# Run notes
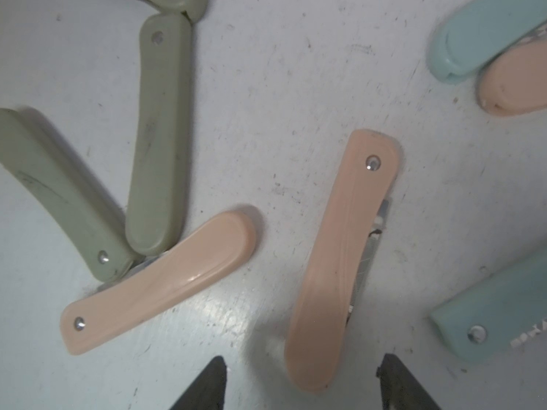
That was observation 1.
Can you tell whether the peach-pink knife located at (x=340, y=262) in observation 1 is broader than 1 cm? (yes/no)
yes
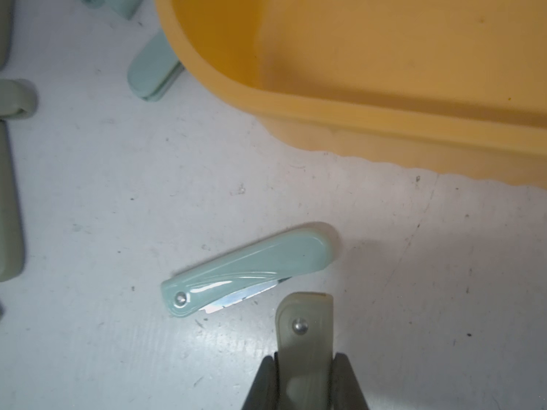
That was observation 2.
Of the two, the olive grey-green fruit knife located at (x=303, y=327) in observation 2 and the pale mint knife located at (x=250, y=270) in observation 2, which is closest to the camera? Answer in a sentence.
Of the olive grey-green fruit knife located at (x=303, y=327) in observation 2 and the pale mint knife located at (x=250, y=270) in observation 2, the camera is closer to the olive grey-green fruit knife.
